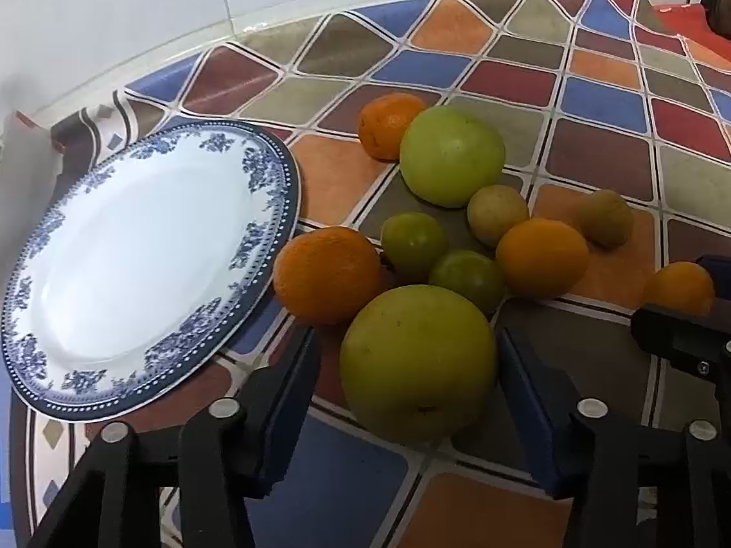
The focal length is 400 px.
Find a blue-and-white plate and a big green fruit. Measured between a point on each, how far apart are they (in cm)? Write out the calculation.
Blue-and-white plate: pixel (153, 257), depth ≈ 18.3 cm
Big green fruit: pixel (452, 153), depth ≈ 16.9 cm
Difference across the image ≈ 16.5 cm
Depth difference = 18.3 - 16.9 = 1.4 cm
Distance = √(difference across the image² + depth difference²) = √(16.5² + 1.4²) = 16.6 cm
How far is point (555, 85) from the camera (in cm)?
28.5
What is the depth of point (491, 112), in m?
0.258
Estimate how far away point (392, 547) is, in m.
0.096
